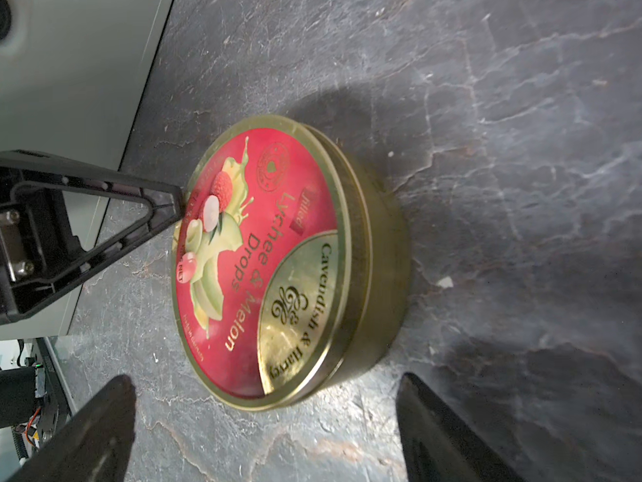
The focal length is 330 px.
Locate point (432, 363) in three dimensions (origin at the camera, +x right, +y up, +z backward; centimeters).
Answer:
(3.4, -3.6, -11.6)

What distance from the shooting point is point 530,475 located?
10.1cm

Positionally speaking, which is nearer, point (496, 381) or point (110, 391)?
point (110, 391)

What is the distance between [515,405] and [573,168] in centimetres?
6.1

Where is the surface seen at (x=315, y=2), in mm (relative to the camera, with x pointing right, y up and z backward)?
(-3, 114, -159)

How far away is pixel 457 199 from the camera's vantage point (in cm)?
11.5

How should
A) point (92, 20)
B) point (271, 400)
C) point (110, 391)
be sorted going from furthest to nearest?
1. point (92, 20)
2. point (271, 400)
3. point (110, 391)

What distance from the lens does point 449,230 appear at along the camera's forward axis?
0.380 feet

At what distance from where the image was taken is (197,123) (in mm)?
220

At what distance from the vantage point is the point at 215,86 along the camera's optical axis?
210 mm

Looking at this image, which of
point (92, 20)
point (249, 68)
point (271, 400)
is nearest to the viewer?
point (271, 400)

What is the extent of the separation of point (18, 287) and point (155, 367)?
0.129 metres

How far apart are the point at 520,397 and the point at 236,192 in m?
0.104

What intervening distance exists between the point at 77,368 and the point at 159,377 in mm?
195

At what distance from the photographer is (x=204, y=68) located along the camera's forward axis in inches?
8.73

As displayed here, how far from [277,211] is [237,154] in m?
0.033

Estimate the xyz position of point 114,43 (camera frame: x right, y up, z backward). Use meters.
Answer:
(-0.184, 0.165, -0.253)

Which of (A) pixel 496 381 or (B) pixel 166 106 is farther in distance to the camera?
(B) pixel 166 106

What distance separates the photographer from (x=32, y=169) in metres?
0.111

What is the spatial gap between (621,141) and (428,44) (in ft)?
0.208

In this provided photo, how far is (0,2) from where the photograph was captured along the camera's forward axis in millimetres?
108

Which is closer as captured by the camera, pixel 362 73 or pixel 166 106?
pixel 362 73

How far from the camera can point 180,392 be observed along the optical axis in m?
0.205
